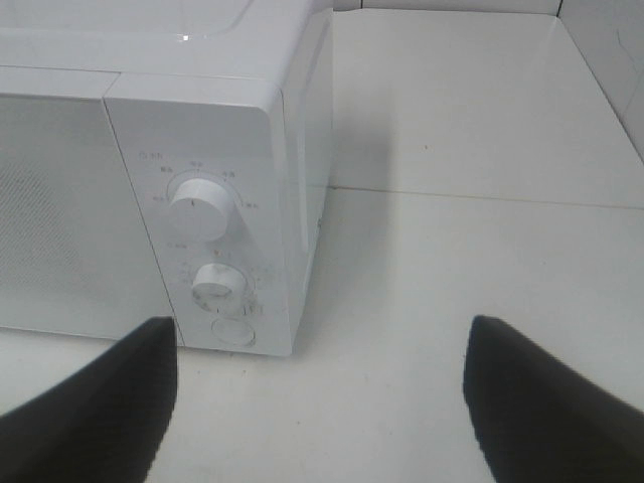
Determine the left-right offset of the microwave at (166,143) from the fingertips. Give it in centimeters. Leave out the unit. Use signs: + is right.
-8.6
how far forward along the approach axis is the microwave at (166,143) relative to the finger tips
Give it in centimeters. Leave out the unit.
18.9
